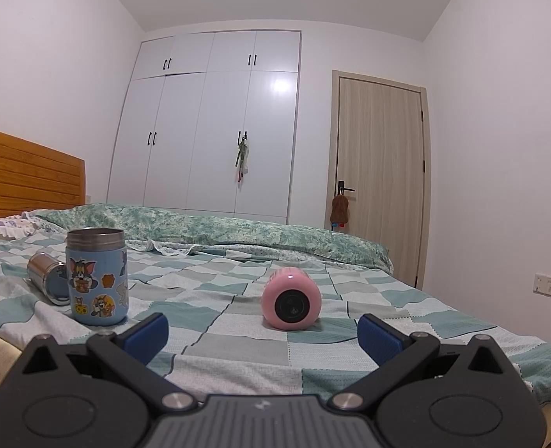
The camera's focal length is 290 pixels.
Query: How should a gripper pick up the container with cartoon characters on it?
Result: Grasp its sides, keeping it upright
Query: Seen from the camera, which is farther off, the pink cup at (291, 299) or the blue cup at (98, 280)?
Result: pink cup
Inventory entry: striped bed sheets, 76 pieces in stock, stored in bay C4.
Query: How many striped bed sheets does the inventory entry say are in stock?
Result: 76 pieces
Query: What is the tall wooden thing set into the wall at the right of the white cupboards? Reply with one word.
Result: Door
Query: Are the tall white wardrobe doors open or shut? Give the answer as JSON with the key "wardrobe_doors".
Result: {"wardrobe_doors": "shut"}
